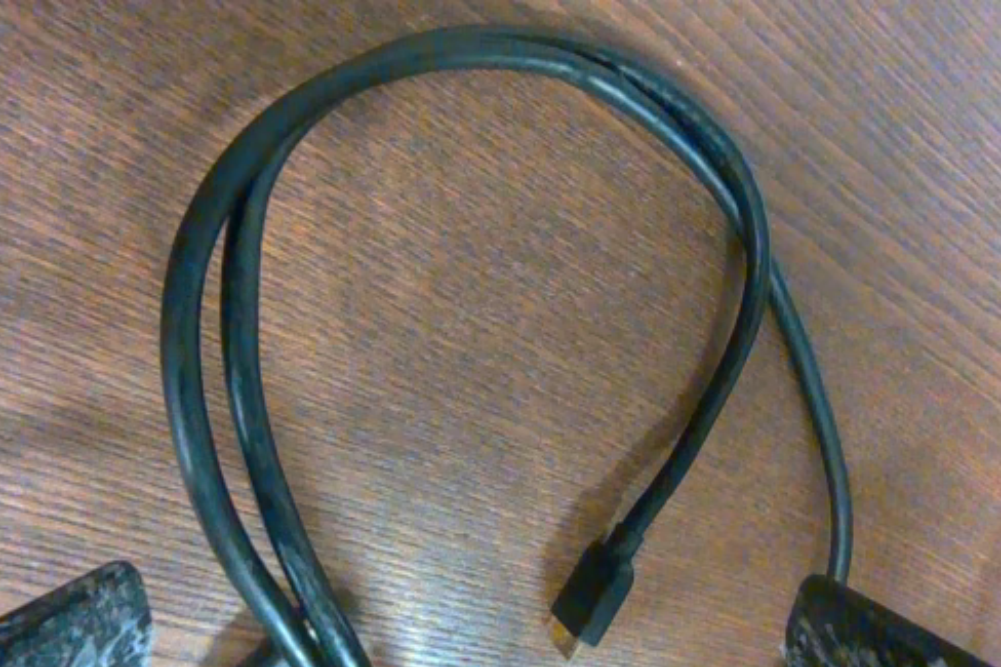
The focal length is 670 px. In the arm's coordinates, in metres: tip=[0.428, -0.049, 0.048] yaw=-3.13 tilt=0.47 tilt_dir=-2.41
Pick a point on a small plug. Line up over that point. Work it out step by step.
Small plug: pixel (599, 581)
Going straight down, the gripper lands at: (385, 483)
Offset right in the picture ~ 0.052 m
Offset up in the picture ~ -0.029 m
Picture right, in the arm's axes = (cos(yaw), sin(yaw)) = (cos(-3.13), sin(-3.13)) = (-1.000, -0.012)
Picture up, in the arm's axes = (-sin(yaw), cos(yaw)) = (0.012, -1.000)
Move = offset right * picture right + offset up * picture up = 0.052 * (-1.000, -0.012) + (-0.029) * (0.012, -1.000) = (-0.052, 0.028) m
Target = tip + move = (0.428, -0.049) + (-0.052, 0.028) = (0.376, -0.021) m
Length of the move = sqrt((-0.052)**2 + 0.028**2) = 0.059 m
Lined up before the move (within 0.02 m)? 0.059 >= 0.02, so no
